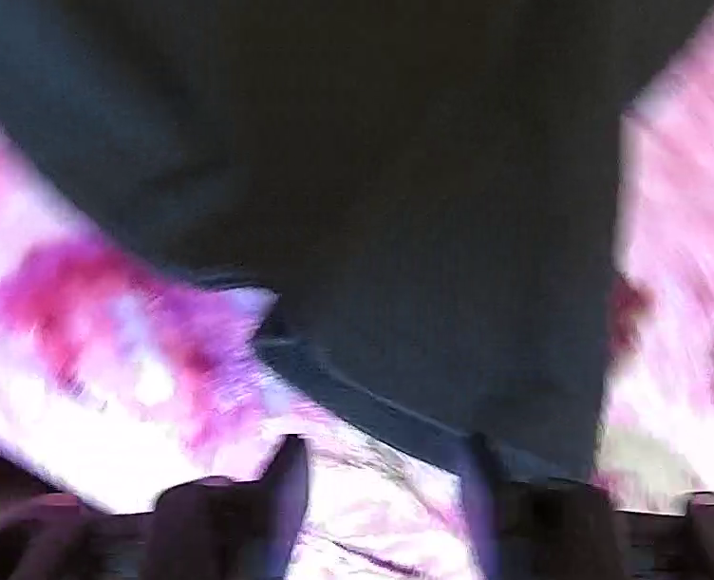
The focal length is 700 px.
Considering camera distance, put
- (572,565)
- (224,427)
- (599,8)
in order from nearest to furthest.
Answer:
(572,565) < (224,427) < (599,8)

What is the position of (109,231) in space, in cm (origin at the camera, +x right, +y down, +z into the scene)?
(-7.4, -1.8, 20.2)

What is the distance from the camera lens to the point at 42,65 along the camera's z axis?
0.204 metres

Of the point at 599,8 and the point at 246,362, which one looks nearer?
the point at 246,362

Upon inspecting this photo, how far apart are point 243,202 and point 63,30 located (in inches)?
3.36

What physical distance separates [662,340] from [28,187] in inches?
8.95

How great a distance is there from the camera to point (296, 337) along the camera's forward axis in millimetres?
203

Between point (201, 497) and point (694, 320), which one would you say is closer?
point (201, 497)

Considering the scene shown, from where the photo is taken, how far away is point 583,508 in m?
0.088

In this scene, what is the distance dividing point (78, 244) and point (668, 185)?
227 mm

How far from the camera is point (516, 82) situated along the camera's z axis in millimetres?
253

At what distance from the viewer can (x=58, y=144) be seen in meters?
0.203

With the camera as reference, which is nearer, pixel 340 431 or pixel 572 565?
pixel 572 565

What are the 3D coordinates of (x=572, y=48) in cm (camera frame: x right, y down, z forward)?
(8.7, -9.9, 26.8)

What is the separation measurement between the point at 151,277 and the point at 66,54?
0.080m

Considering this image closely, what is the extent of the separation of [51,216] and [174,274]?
0.140 ft

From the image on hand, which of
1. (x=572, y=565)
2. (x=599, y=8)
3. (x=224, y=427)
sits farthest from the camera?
(x=599, y=8)

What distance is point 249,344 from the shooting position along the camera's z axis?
20.3 centimetres

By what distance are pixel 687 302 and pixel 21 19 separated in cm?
26.6

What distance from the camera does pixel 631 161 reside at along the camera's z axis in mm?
267

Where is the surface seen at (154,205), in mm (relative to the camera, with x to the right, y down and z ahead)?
(-61, -25, 206)

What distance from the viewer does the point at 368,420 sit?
0.670 ft

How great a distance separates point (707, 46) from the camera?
0.312 metres
